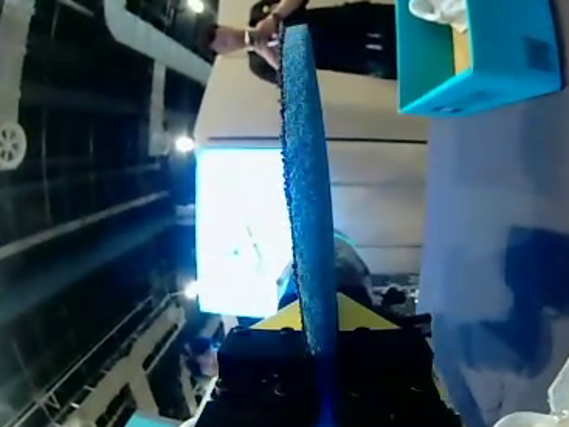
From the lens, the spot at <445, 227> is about 73.6 cm away.
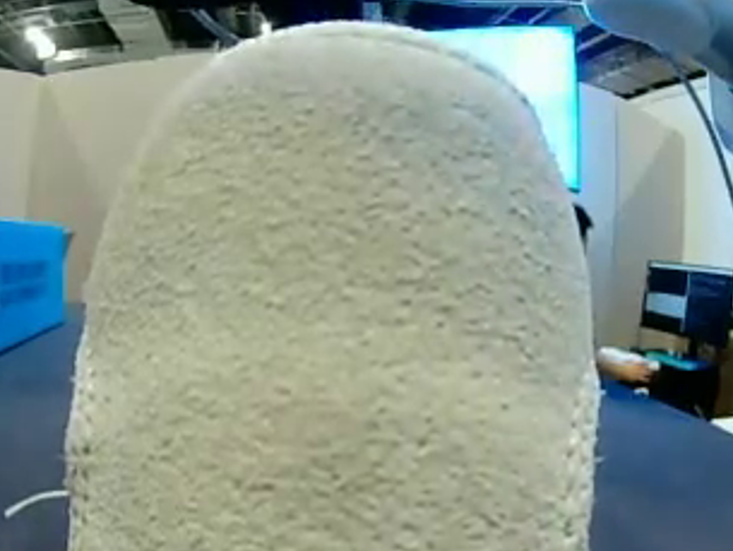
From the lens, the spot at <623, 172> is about 246.5 cm away.
